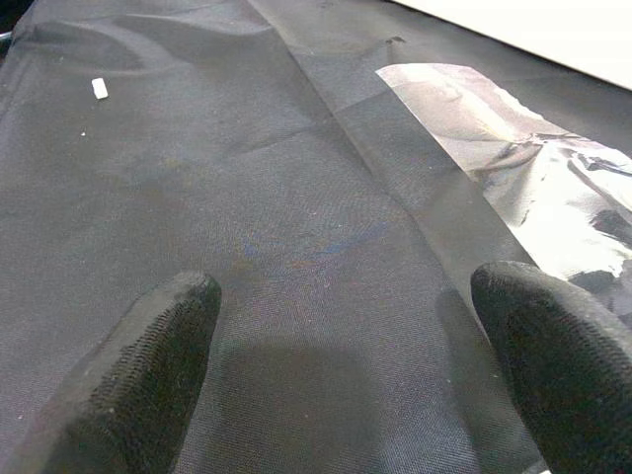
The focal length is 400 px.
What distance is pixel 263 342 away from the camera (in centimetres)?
11.3

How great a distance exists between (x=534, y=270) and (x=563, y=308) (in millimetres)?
19

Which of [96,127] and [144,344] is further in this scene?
[96,127]

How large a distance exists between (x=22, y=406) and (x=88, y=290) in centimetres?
3.7

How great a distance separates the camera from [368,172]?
0.545 ft

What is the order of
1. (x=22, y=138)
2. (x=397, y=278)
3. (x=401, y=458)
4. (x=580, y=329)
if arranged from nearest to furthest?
(x=580, y=329) < (x=401, y=458) < (x=397, y=278) < (x=22, y=138)

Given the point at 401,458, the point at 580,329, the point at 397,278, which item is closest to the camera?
the point at 580,329

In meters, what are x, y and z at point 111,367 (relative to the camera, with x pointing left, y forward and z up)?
(0.032, 0.062, -0.021)

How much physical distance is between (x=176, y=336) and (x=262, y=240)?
68 millimetres

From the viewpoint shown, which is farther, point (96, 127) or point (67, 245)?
point (96, 127)

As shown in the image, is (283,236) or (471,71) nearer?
(283,236)

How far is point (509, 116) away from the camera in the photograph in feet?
0.594

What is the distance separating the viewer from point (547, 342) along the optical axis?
73mm

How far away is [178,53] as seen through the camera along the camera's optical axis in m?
0.262

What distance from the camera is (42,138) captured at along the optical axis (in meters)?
0.194

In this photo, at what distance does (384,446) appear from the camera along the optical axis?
92mm

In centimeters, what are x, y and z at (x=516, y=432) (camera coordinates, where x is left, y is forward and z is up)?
(-4.5, 9.1, -4.6)

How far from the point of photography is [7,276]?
0.134 m

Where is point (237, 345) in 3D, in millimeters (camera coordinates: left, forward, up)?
(23, 112, -31)

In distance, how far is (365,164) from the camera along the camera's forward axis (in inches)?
6.67

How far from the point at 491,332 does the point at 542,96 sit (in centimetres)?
14.9

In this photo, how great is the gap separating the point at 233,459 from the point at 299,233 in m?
0.074

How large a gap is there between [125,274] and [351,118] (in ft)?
0.400
